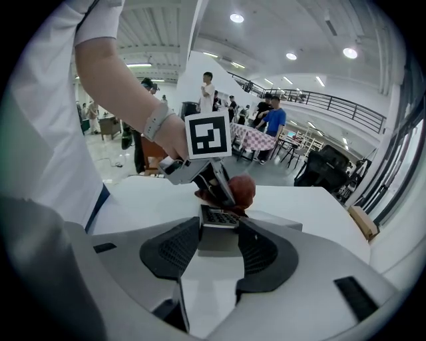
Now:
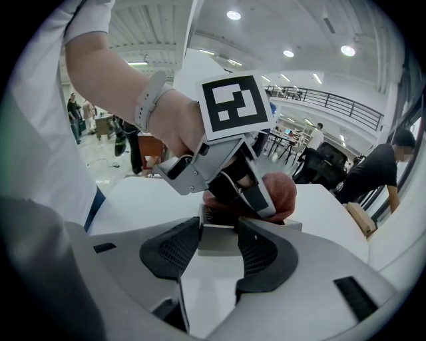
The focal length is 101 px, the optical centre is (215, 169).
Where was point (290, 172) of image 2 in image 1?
[292, 175]
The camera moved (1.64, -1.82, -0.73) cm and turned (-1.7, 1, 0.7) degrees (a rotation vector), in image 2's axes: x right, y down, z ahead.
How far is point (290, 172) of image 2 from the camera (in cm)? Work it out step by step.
Match in image 1: (292, 175)
Lens distortion: too large to triangulate
Depth ≈ 232.3 cm
